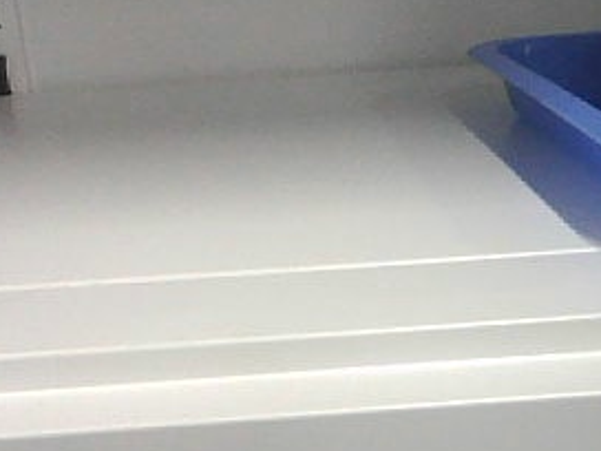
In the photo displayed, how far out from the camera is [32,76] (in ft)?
2.21

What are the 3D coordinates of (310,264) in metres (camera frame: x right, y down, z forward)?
(0.003, 0.012, 0.341)

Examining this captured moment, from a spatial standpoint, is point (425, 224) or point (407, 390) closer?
point (407, 390)

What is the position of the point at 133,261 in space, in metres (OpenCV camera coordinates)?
(-0.054, 0.012, 0.355)

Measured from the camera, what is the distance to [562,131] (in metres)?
0.40

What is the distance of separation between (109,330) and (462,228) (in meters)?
0.13

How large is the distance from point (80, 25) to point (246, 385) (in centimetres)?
44.4

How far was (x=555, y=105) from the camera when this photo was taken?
39.2 centimetres

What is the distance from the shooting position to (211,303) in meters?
0.32

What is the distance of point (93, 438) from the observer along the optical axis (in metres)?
0.26

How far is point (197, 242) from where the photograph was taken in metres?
0.37

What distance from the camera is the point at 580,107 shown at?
0.38 metres

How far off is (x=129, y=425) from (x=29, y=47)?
45.5 cm

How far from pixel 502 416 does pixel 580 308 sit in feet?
0.16

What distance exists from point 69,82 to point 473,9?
0.822ft

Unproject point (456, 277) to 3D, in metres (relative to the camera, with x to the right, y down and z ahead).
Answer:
(0.046, 0.015, 0.321)

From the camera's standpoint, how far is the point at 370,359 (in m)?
0.28

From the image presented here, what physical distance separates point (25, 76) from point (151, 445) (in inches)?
18.03

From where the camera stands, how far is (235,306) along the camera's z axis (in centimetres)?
31.2
